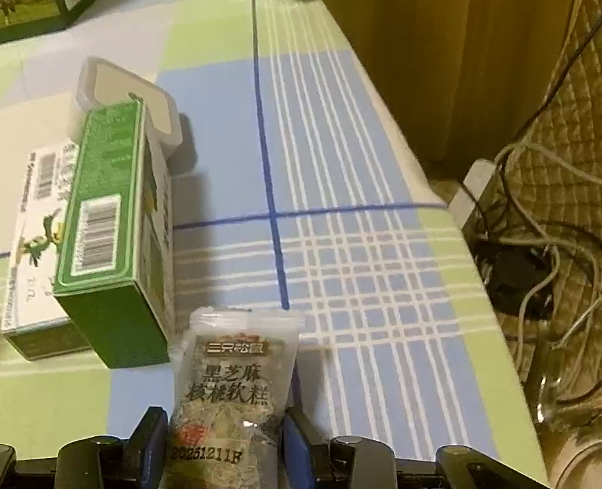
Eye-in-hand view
Measured from the camera, the closer of the point at (543, 237) and the point at (427, 424) is the point at (427, 424).
The estimated depth of the point at (344, 175) from the camera is twenty-seven centimetres.
The point at (230, 112) appears at a camera distance of thirty-two centimetres.
